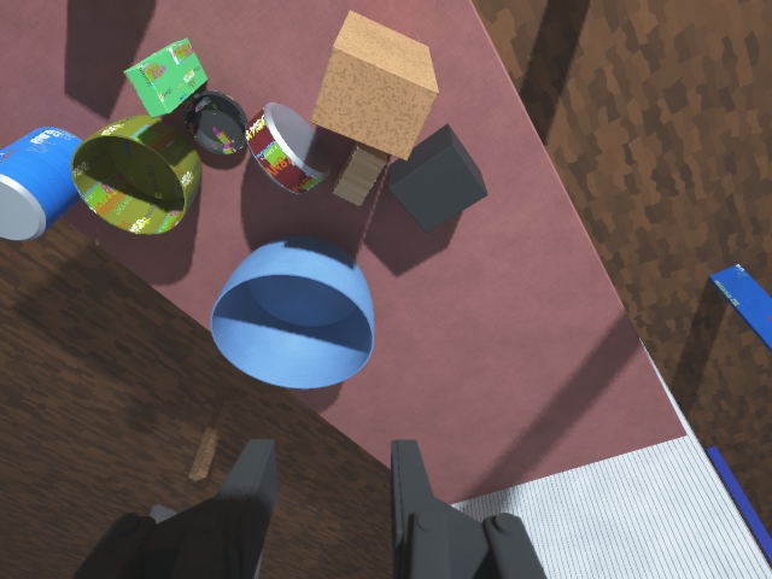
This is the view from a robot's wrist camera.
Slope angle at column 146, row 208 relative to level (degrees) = 84
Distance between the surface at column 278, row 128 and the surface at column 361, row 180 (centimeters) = 11
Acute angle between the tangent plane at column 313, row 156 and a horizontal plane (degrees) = 90
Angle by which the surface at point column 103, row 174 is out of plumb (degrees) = 6
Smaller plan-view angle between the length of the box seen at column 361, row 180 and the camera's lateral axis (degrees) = 60
